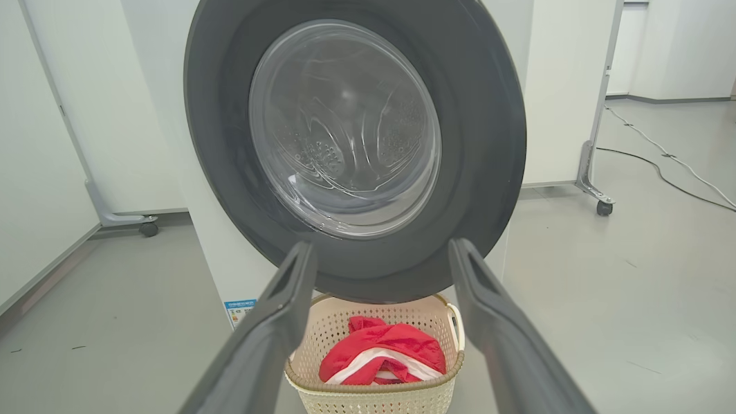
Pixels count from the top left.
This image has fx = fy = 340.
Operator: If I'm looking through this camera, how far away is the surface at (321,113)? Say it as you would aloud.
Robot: fifty-four centimetres
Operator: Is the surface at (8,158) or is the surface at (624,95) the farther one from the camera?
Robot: the surface at (624,95)
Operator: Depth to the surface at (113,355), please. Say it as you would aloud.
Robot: seventy-three centimetres
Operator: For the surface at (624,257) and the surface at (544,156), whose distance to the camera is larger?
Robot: the surface at (544,156)
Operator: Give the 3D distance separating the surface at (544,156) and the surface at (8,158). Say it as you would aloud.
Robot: one hundred fifty-four centimetres
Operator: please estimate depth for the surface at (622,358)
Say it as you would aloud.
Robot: sixty-two centimetres
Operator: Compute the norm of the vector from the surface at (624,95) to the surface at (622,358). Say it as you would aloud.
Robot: three hundred seventeen centimetres
